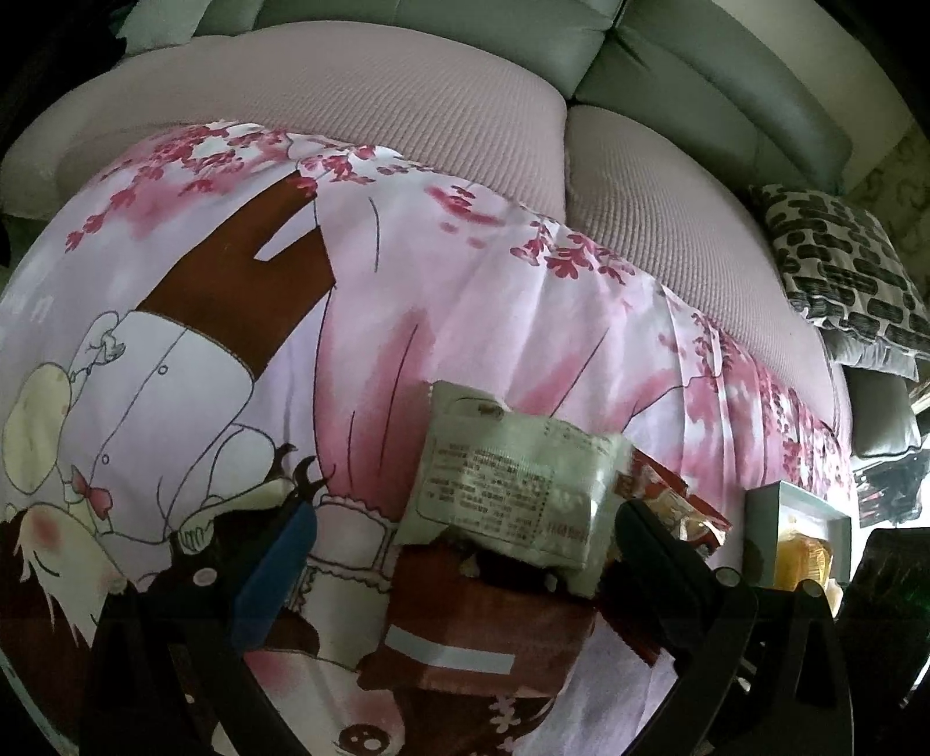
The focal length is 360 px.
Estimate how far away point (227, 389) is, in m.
0.114
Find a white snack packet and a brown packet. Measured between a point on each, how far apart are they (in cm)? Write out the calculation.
White snack packet: at (512, 483), depth ≈ 11.6 cm
Brown packet: at (483, 628), depth ≈ 9.9 cm
Difference across the image ≈ 4.7 cm
Depth difference = 11.6 - 9.9 = 1.7 cm
Distance = sqrt(difference across the image^2 + depth difference^2) = sqrt(4.7^2 + 1.7^2) = 5.0 cm
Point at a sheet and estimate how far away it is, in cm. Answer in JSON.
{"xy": [465, 301], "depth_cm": 16.3}
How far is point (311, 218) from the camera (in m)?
0.154
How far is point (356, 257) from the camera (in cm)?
15.2
